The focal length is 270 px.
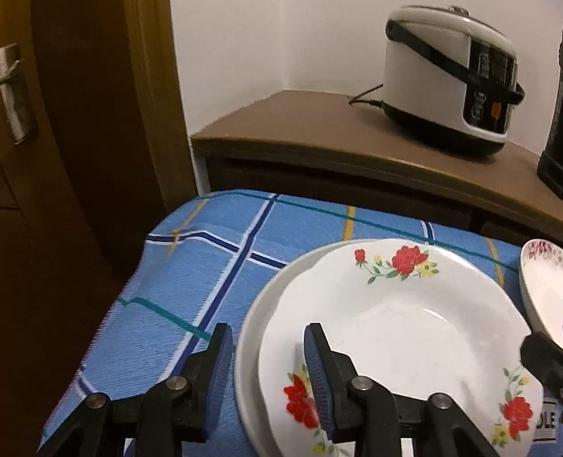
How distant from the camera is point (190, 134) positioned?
1.069ft

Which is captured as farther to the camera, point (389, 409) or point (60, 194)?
point (60, 194)

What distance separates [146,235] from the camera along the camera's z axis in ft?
1.16

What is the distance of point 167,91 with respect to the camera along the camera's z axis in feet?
0.84

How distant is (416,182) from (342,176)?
0.09m

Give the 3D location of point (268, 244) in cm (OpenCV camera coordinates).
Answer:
(-1.1, 1.3, 22.6)

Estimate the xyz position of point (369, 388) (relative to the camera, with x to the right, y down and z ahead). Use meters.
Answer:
(0.028, 0.048, 0.071)

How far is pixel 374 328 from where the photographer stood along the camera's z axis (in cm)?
15.8

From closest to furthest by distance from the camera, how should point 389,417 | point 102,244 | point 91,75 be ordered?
point 389,417
point 91,75
point 102,244

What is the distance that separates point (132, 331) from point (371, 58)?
0.67 metres

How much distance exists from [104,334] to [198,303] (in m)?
0.08

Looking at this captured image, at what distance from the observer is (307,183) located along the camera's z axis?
1.067 ft

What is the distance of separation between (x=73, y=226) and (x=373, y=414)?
1.601ft

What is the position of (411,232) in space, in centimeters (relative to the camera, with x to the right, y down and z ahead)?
(12.5, 0.1, 24.0)

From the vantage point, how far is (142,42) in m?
0.20

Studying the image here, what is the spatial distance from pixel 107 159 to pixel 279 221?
0.778ft

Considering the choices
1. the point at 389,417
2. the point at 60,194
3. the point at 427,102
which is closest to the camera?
the point at 389,417

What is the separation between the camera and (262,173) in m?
0.34

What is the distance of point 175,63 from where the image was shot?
250mm

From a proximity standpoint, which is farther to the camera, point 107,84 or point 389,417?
point 107,84

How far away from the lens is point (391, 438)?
1.95 inches

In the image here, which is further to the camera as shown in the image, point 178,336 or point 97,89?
point 97,89

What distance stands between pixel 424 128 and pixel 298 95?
326 millimetres
